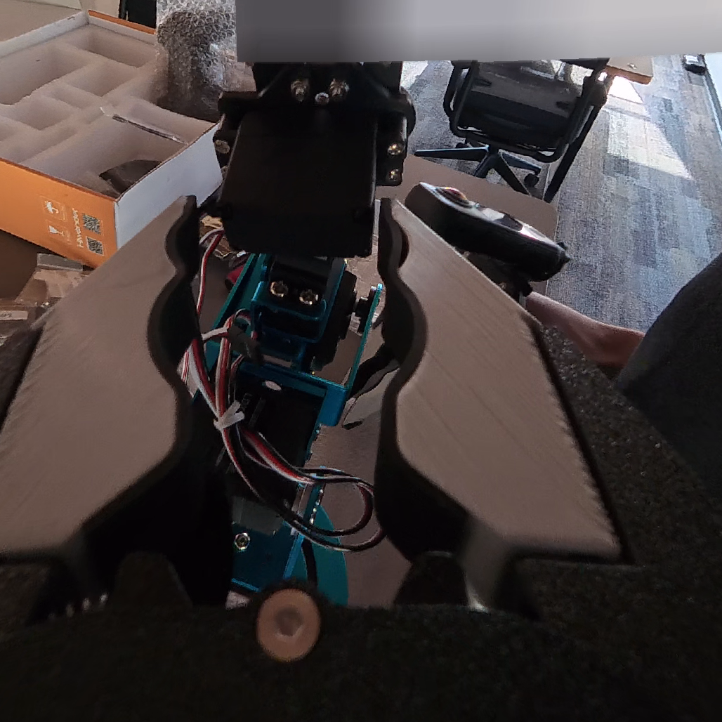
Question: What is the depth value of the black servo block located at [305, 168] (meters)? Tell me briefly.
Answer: It's 0.137 meters away.

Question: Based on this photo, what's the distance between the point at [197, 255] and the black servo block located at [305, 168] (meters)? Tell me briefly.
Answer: Approximately 0.040 meters.

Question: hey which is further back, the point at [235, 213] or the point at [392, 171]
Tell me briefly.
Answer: I'd go with the point at [392, 171].

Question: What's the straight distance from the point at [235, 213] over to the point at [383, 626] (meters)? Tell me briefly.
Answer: My estimate is 0.103 meters.

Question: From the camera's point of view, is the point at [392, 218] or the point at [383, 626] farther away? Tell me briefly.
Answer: The point at [392, 218], it's more distant.

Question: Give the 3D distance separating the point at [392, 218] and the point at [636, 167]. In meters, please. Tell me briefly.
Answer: Just about 3.636 meters.

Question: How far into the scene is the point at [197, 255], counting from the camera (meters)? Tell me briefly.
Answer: 0.116 meters or so.

